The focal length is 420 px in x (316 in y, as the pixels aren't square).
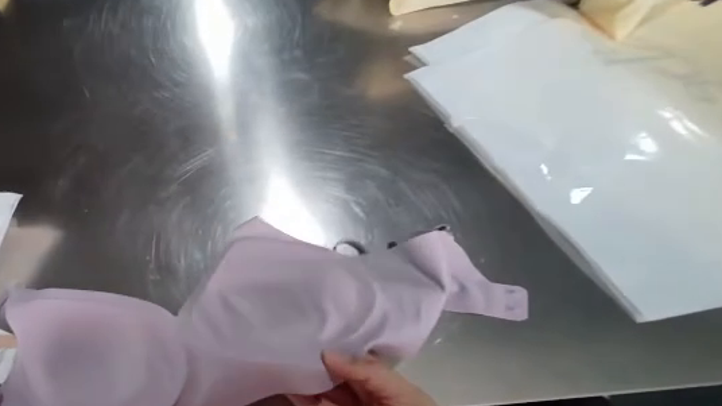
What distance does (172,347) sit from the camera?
10.30 inches

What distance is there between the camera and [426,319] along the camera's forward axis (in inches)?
12.77

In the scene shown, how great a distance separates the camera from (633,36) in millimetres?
582

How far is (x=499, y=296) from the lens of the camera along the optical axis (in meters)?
0.409

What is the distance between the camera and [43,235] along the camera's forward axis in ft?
1.210

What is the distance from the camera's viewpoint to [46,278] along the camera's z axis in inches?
14.25

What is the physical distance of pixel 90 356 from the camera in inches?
9.97

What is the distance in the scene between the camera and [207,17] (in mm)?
3920

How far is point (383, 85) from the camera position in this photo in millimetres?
786
